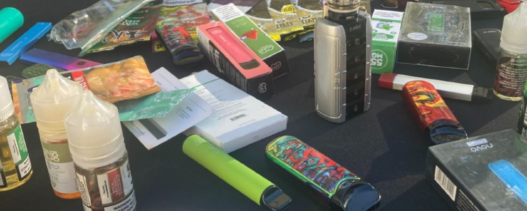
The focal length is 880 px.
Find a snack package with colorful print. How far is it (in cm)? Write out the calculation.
Position in the image: (97, 82)
Edge pixels: (12, 98), (151, 75)
Span in the image = √((151 - 12)² + (98 - 75)²) = 141 px
Actual span ≈ 11.2 cm
Depth = focal length · actual span / span in the image = 880 · 11.2 / 141 = 69.9 cm
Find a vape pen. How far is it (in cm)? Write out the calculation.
Position in the image: (439, 86)
Edge pixels: (379, 78), (491, 96)
Span in the image = √((491 - 379)² + (96 - 78)²) = 113 px
Actual span ≈ 9.3 cm
Depth = focal length · actual span / span in the image = 880 · 9.3 / 113 = 72.4 cm
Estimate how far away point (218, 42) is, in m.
0.756
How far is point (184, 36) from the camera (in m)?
0.790
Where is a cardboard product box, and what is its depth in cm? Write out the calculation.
Position in the image: (233, 114)
Edge pixels: (181, 80), (272, 134)
Span in the image = √((272 - 181)² + (134 - 80)²) = 106 px
Actual span ≈ 8.1 cm
Depth = focal length · actual span / span in the image = 880 · 8.1 / 106 = 67.2 cm
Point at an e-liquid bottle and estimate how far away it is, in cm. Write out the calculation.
Position in the image: (55, 129)
Edge pixels: (51, 69), (63, 198)
Span in the image = √((63 - 51)² + (198 - 69)²) = 130 px
Actual span ≈ 8.6 cm
Depth = focal length · actual span / span in the image = 880 · 8.6 / 130 = 58.2 cm
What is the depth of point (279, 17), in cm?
82.9
